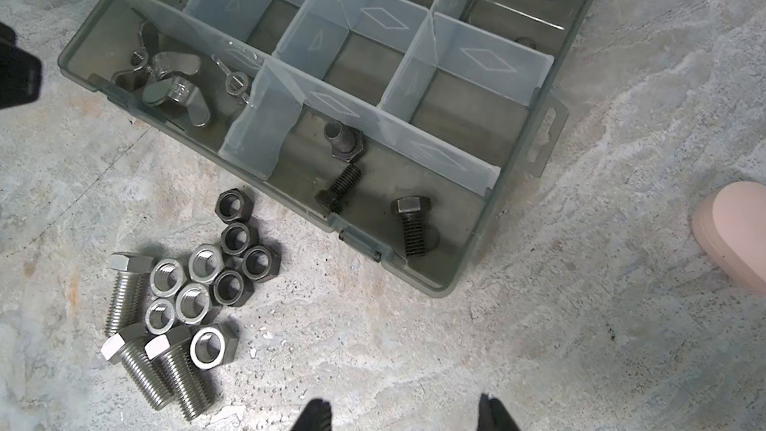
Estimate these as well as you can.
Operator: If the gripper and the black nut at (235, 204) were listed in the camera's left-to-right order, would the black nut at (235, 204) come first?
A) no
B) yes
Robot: B
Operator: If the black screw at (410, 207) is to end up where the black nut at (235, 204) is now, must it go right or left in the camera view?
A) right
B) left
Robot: B
